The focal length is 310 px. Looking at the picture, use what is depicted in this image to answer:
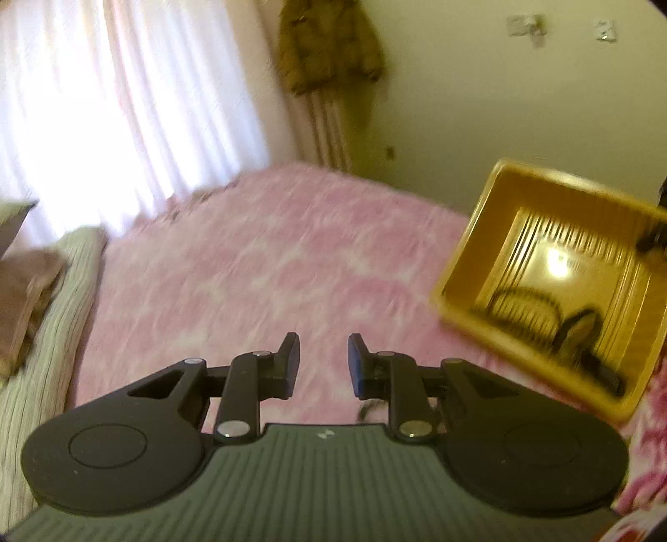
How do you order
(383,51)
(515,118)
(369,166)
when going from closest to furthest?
1. (515,118)
2. (383,51)
3. (369,166)

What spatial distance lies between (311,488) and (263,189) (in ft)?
3.541

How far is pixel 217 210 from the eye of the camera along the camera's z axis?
1006 millimetres

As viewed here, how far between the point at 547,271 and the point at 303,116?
1839 millimetres

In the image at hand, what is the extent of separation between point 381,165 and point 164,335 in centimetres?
199.5

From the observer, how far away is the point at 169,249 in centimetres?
83.5

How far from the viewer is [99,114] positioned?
1233mm

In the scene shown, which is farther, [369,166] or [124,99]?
[369,166]

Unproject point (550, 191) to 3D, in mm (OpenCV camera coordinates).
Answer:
(274, -87, 298)

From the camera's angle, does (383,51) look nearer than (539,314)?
No

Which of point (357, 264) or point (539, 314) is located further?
point (357, 264)

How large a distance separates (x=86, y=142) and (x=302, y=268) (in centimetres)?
161.1

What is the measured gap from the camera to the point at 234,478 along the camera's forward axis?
0.044m

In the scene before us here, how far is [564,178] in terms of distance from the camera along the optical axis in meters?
0.271

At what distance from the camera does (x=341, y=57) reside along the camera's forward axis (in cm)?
156.3

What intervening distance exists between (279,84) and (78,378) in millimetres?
1834

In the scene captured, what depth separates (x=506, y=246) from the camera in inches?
14.08

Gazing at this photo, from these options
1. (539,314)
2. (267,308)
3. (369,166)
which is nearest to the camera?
(539,314)

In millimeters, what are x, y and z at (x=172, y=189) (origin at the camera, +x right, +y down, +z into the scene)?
(-895, -430, 1634)

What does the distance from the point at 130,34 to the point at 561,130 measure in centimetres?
219.6

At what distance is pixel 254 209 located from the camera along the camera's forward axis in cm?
93.3

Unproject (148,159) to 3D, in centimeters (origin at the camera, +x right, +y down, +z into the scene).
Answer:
(-99.6, -58.5, 147.9)

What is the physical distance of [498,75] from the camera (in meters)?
1.031
